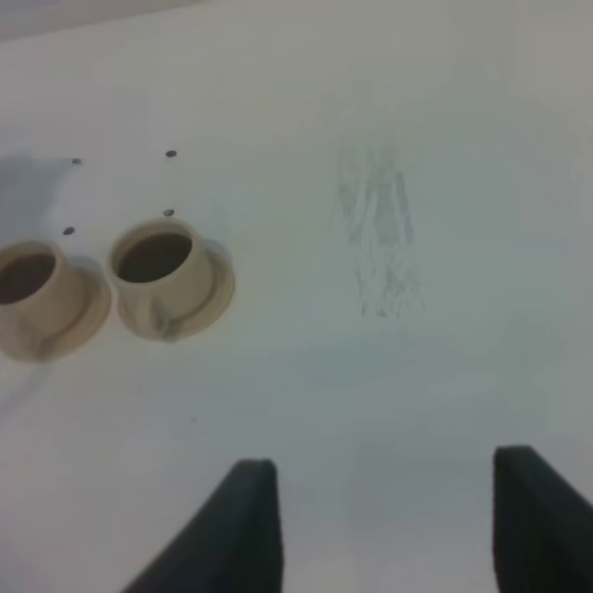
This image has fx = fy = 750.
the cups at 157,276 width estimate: 7 centimetres
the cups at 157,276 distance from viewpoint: 47 centimetres
